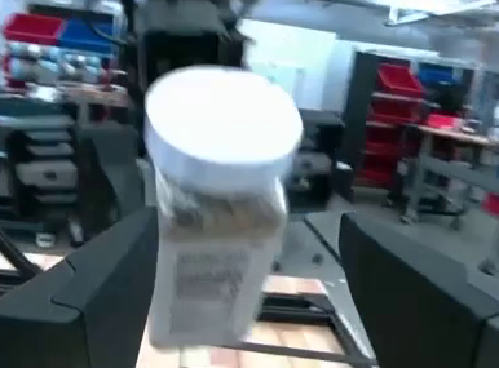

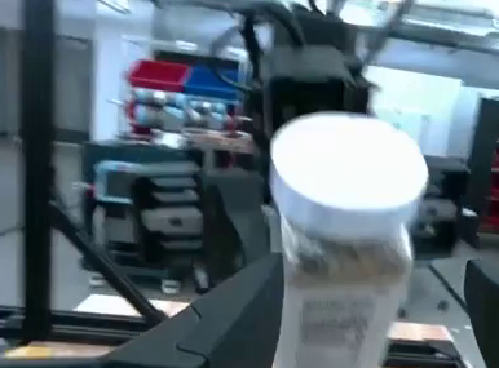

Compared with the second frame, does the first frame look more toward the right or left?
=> right
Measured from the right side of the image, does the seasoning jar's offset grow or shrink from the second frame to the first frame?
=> grow
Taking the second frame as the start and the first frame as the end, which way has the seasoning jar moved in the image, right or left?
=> left
